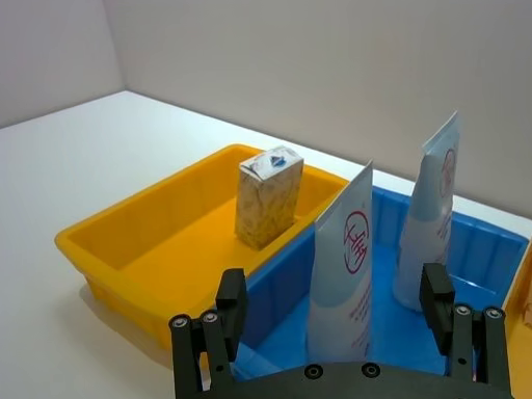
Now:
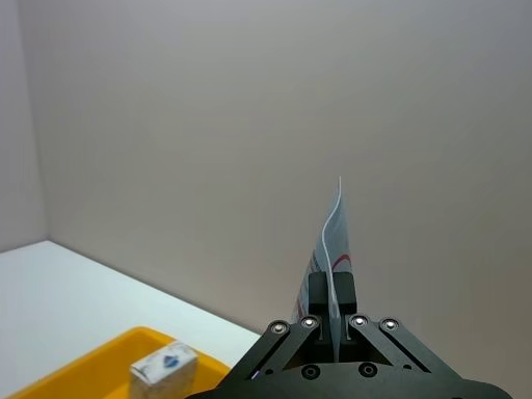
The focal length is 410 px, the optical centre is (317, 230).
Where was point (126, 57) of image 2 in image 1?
out of view
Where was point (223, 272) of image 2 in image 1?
[312, 96]
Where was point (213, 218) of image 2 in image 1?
[298, 31]
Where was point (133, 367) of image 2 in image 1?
[242, 165]
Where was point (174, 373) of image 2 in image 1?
[282, 172]
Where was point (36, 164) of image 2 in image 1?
[101, 4]
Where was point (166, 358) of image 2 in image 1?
[273, 158]
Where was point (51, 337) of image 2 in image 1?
[149, 167]
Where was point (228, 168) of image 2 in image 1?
out of view
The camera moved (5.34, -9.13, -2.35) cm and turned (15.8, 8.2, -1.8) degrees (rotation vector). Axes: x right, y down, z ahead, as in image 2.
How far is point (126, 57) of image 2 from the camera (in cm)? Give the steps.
Same point in image 1: out of view, so can't triangulate
Depth by eye ~ 59.3 cm
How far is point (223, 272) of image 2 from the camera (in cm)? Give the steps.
Same point in image 1: (312, 96)
Lens distortion: small
With the camera's turn undone = (312, 96) rotated by (-15.8, -8.2, 1.8) degrees = (256, 212)
Shift in y = 212 - 272 = -60 px
Pixels from centre = 212 - 230 = -18 px
Depth = (focal length * move down - pixels from centre * move ahead) / shift = (410 * (-9.13) - (-18) * (-2.35)) / (-60) = (-3743.3 - 42.3) / (-60) = -3785.6 / (-60) = 63.1 cm
